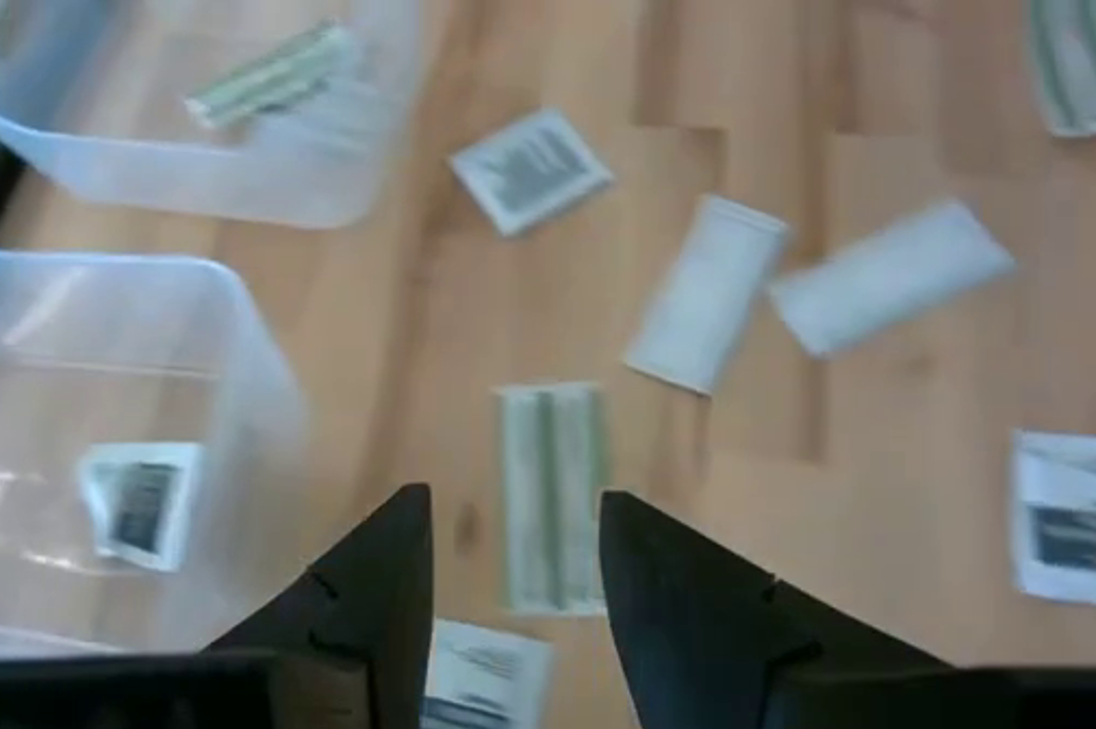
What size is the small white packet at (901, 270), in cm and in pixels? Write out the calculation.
True span ~ 9.0 cm
Endpoints: (787, 325), (985, 231)
Span in the image = sqrt((985 - 787)**2 + (325 - 231)**2) = 219 px
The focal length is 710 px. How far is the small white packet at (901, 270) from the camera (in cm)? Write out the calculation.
Depth = focal length * true span / span in the image = 710 * 9.0 / 219 = 29.2 cm
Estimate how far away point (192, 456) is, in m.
0.29
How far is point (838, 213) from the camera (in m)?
0.29
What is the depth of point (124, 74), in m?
0.39
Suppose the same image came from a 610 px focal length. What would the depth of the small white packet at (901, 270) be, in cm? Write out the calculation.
Depth = focal length * true span / span in the image = 610 * 9.0 / 219 = 25.1 cm
